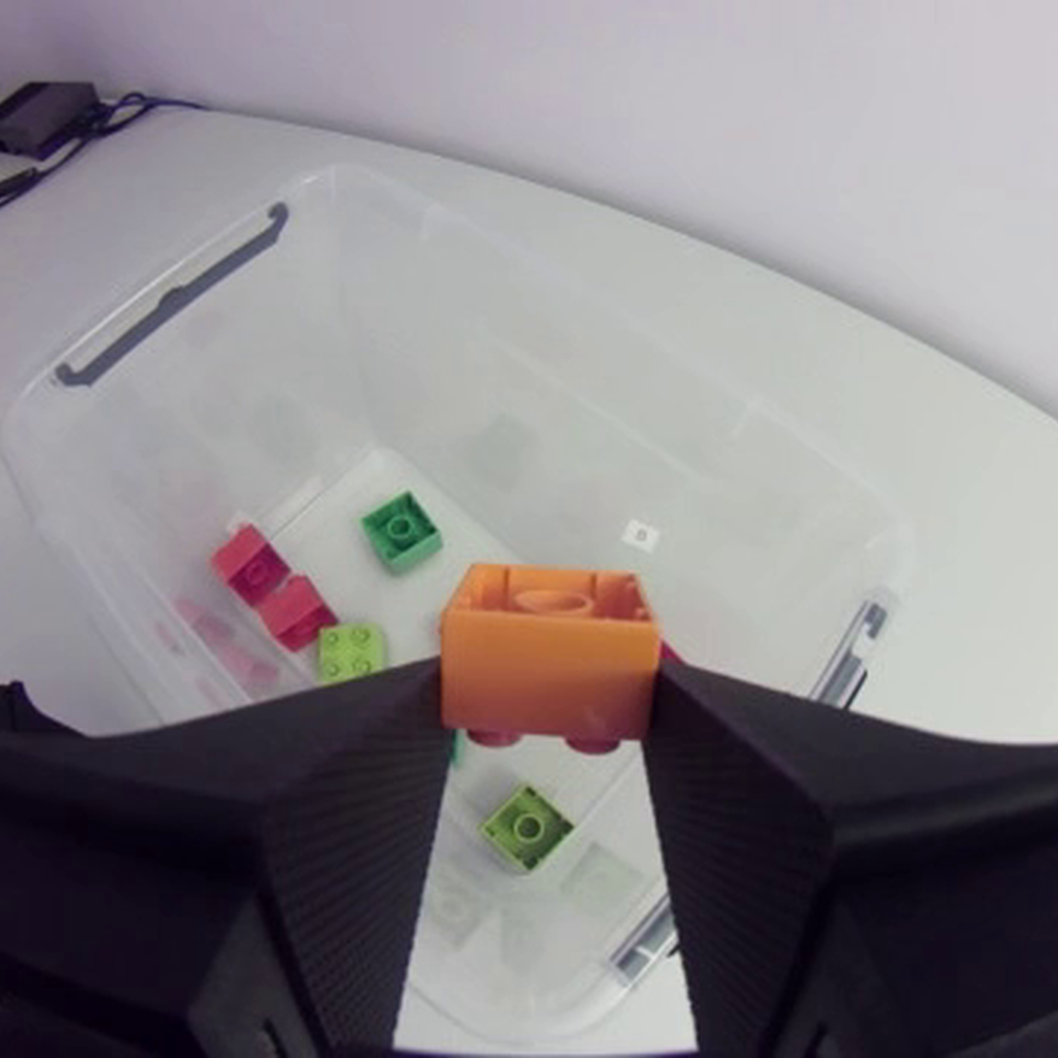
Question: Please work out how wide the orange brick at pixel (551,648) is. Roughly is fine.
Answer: approximately 30 millimetres

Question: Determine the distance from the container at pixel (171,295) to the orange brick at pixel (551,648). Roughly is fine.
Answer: approximately 233 millimetres

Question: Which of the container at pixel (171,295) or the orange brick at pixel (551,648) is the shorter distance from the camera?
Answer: the orange brick

